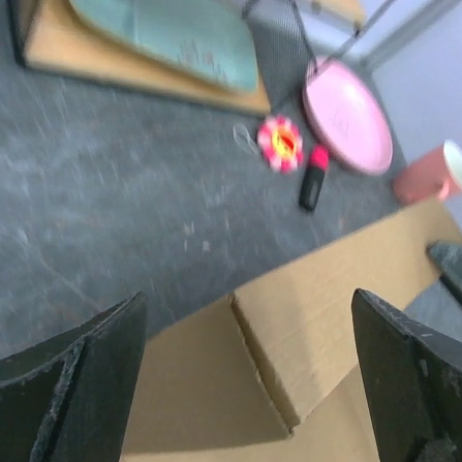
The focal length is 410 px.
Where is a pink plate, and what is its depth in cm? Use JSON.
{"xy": [345, 116], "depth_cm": 65.4}
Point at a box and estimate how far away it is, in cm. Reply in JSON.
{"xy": [251, 405], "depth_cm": 16.3}
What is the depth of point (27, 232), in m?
0.301
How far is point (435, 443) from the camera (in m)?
0.080
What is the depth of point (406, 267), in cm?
26.3
